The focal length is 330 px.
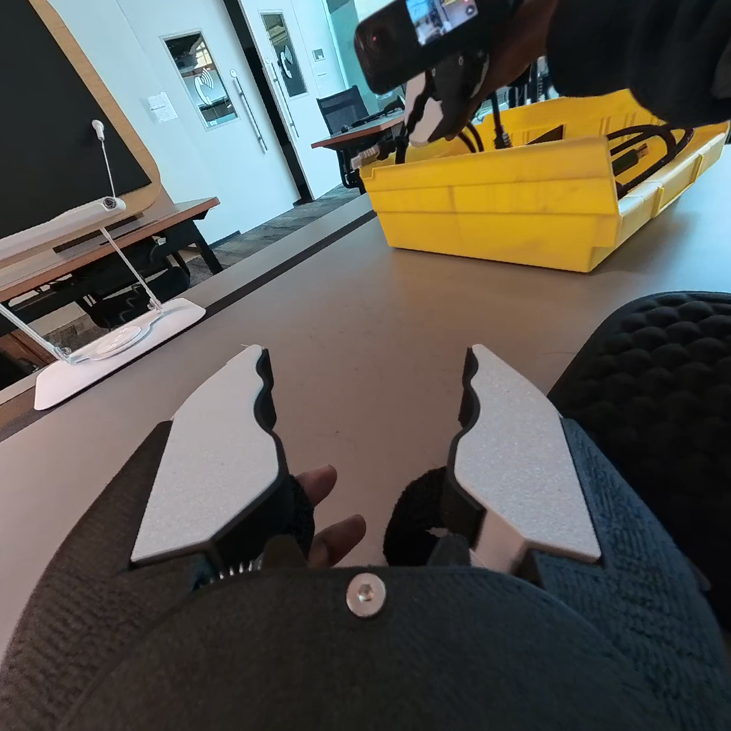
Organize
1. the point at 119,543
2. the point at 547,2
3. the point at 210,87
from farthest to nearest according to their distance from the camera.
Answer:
the point at 210,87 > the point at 547,2 > the point at 119,543

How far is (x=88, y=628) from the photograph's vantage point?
0.162 ft

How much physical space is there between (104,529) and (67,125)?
1.707 ft

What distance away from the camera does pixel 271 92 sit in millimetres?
4210

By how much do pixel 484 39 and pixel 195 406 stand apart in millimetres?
334

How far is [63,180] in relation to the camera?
1.241 ft

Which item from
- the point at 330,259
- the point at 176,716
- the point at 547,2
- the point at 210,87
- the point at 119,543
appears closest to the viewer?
the point at 176,716

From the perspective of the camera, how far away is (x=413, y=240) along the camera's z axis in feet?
1.360

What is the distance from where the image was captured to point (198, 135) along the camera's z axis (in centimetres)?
392.2

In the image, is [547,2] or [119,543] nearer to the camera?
[119,543]

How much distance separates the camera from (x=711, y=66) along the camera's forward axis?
183mm

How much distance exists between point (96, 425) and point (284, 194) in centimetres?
518.9

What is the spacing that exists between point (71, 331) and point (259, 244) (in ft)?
6.821

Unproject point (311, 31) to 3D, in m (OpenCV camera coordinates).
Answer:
(-0.703, -4.400, 4.384)

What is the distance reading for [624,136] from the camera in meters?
0.340

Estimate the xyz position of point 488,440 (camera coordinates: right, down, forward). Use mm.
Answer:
(31, 18, 81)

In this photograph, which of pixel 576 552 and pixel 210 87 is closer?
pixel 576 552

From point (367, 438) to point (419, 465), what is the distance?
0.041 metres

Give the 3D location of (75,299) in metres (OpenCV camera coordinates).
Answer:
(-1.222, -0.279, 1.405)

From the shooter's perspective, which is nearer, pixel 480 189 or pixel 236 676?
pixel 236 676

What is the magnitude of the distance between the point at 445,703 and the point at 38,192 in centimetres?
54.6

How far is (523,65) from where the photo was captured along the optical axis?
27.7cm

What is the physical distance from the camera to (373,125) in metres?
2.076
